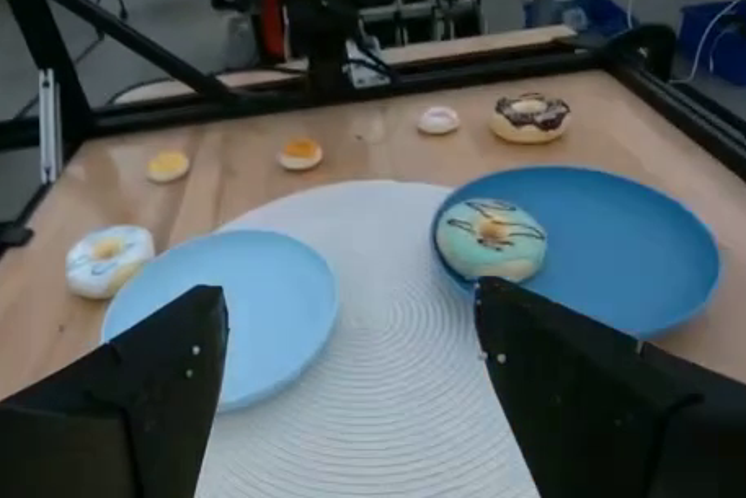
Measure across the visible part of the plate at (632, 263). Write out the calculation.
True span ≈ 19.1 cm
Edges: (469, 183), (711, 294)
Apparent span = √((711 - 469)² + (294 - 183)²) = 266 px
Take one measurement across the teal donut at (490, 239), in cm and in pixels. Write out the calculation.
True span ≈ 8.1 cm
Edges: (436, 236), (546, 243)
Apparent span = √((546 - 436)² + (243 - 236)²) = 110 px
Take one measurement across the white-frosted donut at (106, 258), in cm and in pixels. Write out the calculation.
True span ≈ 8.0 cm
Edges: (72, 291), (136, 227)
Apparent span = √((136 - 72)² + (291 - 227)²) = 91 px
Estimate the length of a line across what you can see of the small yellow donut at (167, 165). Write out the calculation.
True span ≈ 5.1 cm
Edges: (147, 166), (188, 166)
Apparent span = 188 - 147 = 41 px
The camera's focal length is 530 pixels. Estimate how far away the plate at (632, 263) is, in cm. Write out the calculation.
Distance from the camera = focal length · true span / apparent span = 530 · 19.1 / 266 = 38.1 cm
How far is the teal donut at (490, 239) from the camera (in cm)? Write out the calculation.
Distance from the camera = focal length · true span / apparent span = 530 · 8.1 / 110 = 39.0 cm
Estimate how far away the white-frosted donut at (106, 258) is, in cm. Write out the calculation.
Distance from the camera = focal length · true span / apparent span = 530 · 8.0 / 91 = 46.6 cm
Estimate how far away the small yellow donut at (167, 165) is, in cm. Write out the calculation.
Distance from the camera = focal length · true span / apparent span = 530 · 5.1 / 41 = 65.9 cm
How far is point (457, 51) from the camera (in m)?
0.804
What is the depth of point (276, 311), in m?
0.418
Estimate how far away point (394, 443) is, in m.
0.318
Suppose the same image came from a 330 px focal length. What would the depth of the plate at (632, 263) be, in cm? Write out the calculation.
Distance from the camera = focal length · true span / apparent span = 330 · 19.1 / 266 = 23.7 cm
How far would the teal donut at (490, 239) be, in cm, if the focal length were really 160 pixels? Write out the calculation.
Distance from the camera = focal length · true span / apparent span = 160 · 8.1 / 110 = 11.8 cm
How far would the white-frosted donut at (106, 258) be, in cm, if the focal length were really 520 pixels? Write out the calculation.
Distance from the camera = focal length · true span / apparent span = 520 · 8.0 / 91 = 45.7 cm
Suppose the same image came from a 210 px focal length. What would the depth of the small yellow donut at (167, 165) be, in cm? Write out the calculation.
Distance from the camera = focal length · true span / apparent span = 210 · 5.1 / 41 = 26.1 cm
